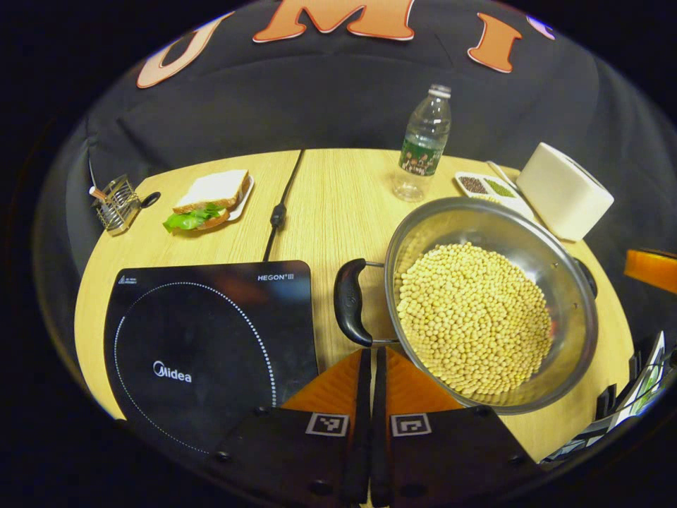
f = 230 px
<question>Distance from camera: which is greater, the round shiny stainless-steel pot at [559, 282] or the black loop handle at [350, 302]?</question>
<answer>the round shiny stainless-steel pot</answer>
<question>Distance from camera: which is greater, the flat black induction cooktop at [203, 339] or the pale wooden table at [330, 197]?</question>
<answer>the pale wooden table</answer>
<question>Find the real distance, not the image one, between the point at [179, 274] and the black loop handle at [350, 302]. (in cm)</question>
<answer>17.1 cm</answer>
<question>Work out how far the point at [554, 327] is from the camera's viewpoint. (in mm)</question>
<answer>160 mm</answer>
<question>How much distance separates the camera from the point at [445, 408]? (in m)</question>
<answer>0.066 m</answer>
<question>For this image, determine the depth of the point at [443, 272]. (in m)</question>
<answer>0.220 m</answer>
